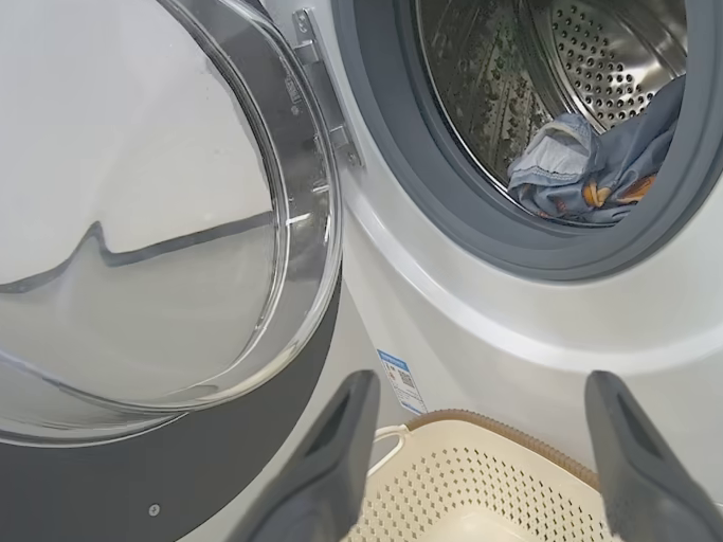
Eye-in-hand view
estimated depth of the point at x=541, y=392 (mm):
429
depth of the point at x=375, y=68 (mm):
437
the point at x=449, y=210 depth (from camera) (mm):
441
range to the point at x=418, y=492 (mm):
527
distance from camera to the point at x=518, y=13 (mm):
585
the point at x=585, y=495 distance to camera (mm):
384
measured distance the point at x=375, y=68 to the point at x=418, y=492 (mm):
411
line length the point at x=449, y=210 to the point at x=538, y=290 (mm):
104
